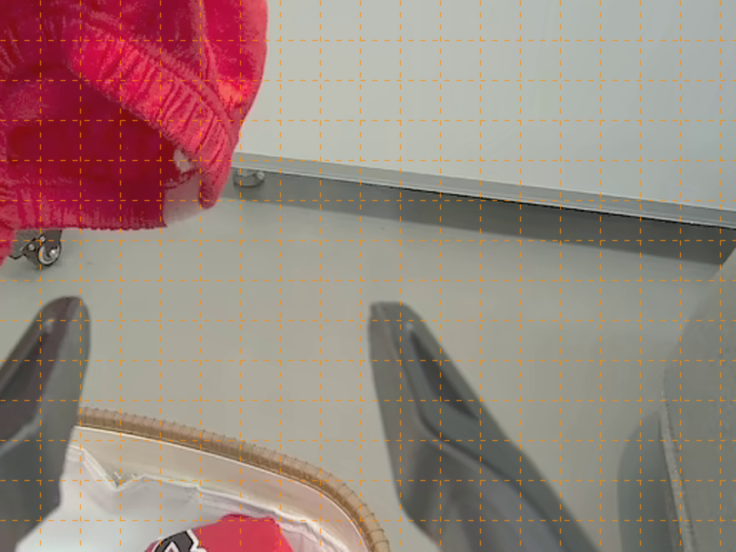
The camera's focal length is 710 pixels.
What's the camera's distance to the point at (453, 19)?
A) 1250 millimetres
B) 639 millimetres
B

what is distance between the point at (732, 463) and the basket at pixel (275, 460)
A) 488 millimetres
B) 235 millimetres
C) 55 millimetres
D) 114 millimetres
B

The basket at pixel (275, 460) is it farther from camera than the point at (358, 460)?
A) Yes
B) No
B

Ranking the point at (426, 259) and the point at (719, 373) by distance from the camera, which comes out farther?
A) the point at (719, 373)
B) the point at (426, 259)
B

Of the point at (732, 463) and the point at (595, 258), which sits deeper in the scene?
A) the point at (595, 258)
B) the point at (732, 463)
A

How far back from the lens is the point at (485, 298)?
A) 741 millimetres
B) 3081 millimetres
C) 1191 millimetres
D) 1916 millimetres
A

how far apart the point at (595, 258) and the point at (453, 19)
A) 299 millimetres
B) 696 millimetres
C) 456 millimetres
A

